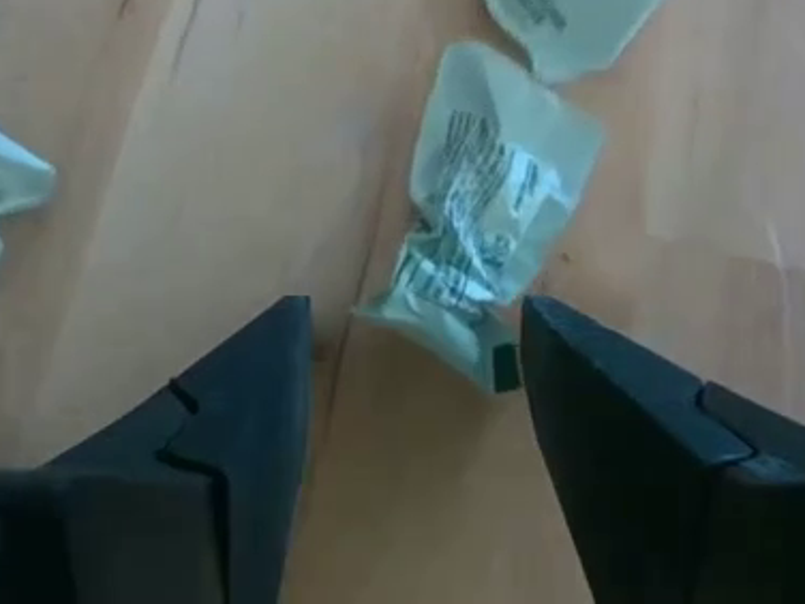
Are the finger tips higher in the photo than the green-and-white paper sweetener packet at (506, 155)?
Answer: no
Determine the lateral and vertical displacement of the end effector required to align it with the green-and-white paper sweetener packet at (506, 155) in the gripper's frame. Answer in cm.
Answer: 1.2 right; 2.4 up
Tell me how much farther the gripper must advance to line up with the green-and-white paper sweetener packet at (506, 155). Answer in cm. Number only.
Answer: 1.6
